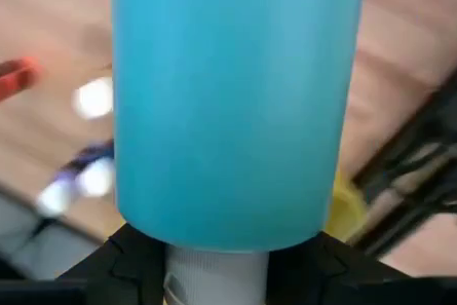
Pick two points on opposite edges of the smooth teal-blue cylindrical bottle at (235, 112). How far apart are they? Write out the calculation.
True size ≈ 5.0 cm
Endpoints: (115, 112), (343, 112)
Apparent size = 343 − 115 = 228 px
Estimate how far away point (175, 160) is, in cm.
6.7
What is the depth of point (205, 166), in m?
0.066
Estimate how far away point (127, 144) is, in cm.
7.4
